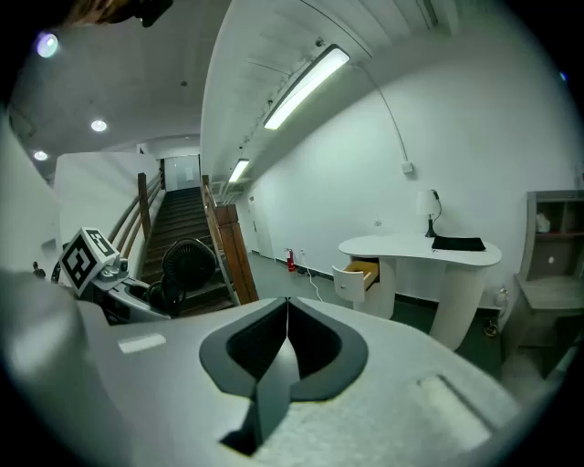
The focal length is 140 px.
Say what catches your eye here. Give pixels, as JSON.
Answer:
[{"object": "drawer", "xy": [363, 271]}]

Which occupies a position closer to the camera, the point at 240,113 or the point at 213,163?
the point at 240,113

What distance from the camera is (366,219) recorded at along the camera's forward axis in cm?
138.9

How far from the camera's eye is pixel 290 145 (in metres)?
2.10

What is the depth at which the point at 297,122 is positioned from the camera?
1833 mm

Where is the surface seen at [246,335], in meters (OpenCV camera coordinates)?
(-0.024, 0.059, 0.066)

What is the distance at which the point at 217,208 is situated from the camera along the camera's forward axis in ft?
3.22

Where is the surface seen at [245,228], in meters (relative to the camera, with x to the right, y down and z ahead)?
(-1.687, -0.114, 5.180)

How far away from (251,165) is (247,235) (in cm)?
274.9

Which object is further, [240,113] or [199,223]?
[199,223]

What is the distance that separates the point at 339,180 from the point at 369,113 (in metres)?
0.80

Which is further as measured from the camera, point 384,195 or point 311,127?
point 311,127

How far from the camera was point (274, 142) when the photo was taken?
2456 millimetres

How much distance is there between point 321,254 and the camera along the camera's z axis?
211.3cm

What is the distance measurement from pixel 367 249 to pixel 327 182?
1.08m

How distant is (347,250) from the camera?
1.06 metres

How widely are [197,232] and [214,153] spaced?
177.6 centimetres

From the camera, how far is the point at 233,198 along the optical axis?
193.84 inches
